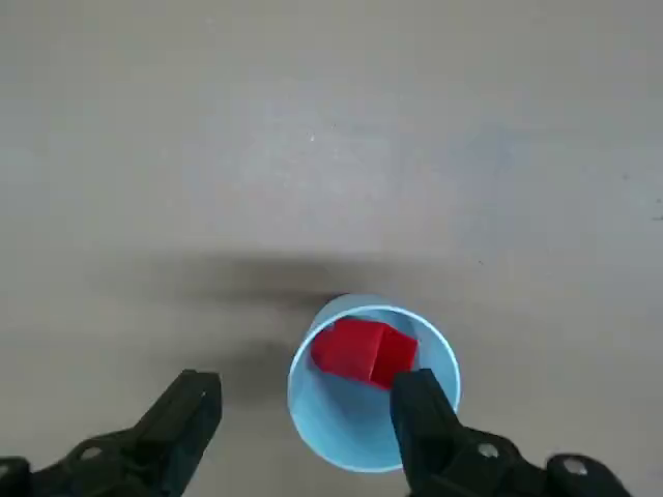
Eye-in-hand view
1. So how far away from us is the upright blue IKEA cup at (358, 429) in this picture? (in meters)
0.202 meters
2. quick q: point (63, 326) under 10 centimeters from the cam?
No
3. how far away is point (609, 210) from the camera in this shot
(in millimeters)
260 millimeters
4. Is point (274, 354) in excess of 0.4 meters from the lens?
No
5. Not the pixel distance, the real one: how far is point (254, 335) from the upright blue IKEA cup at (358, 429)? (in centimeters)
8.8 centimeters
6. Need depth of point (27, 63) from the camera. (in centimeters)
22.8 centimeters
